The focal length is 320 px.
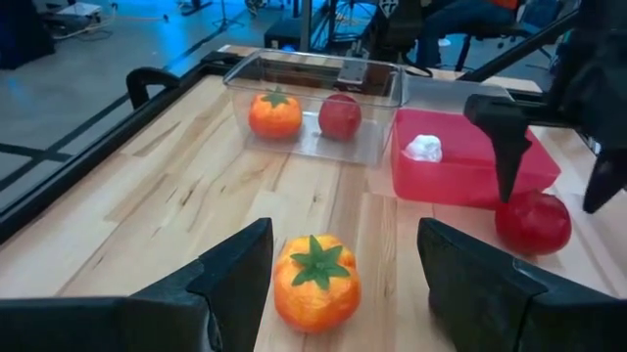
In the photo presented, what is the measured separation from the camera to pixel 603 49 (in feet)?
0.769

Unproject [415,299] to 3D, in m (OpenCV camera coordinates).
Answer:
(0.094, 0.114, 0.300)

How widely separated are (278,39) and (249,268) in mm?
2142

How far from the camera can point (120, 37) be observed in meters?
3.288

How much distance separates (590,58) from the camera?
243 millimetres

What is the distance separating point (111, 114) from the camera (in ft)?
7.006

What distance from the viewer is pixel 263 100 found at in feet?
1.327

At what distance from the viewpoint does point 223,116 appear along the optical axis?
0.542 m

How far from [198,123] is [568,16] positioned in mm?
616

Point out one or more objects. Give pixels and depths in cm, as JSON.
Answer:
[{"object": "white garlic bulb", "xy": [422, 148], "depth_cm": 40.8}]

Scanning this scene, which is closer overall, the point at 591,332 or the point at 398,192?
the point at 591,332

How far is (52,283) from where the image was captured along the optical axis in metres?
0.295

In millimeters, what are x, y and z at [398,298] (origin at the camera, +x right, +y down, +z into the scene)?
(77, 113, 300)

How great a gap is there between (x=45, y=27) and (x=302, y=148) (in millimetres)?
3521

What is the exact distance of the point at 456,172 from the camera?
0.363 metres

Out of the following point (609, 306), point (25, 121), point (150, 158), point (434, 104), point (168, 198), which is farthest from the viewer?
point (25, 121)

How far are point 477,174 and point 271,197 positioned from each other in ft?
0.801

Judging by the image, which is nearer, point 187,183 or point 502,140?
point 502,140
